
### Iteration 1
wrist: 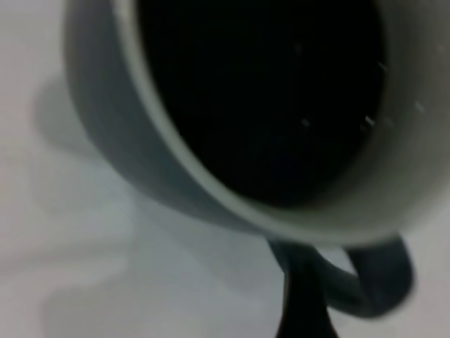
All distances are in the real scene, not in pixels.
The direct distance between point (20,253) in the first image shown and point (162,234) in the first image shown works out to 5cm.
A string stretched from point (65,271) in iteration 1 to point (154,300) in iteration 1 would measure 4cm.

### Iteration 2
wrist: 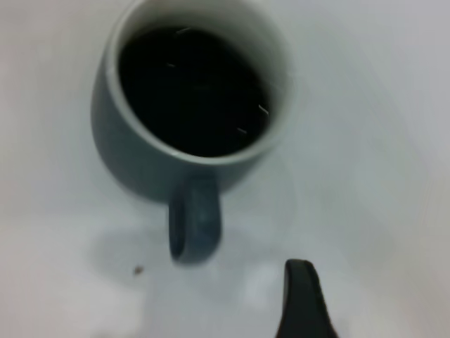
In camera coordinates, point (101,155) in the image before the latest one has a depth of 16cm.

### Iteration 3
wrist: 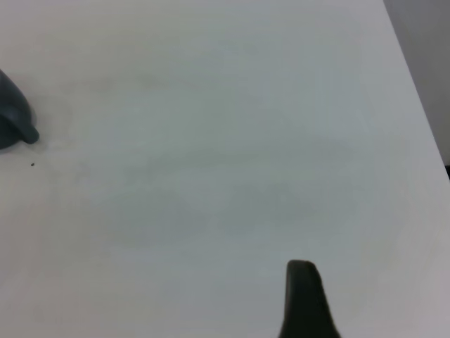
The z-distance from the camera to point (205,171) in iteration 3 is 54cm.
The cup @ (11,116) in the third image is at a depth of 51cm.

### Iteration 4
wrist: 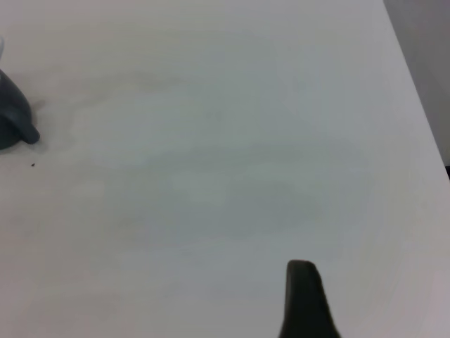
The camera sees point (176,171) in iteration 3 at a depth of 53cm.
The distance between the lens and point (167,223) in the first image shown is 17cm.
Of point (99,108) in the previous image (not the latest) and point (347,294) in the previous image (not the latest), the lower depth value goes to point (347,294) in the previous image (not the latest).
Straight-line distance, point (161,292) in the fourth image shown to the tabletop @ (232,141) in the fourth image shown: 21cm.
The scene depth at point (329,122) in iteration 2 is 30cm.
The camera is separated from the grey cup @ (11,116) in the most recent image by 51cm.
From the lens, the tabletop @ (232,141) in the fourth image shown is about 56cm away.
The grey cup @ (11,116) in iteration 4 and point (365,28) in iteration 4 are 51cm apart.
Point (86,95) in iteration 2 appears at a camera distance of 25cm.
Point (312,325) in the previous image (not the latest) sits 9cm from the camera.
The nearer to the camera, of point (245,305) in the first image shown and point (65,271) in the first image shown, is point (65,271) in the first image shown.
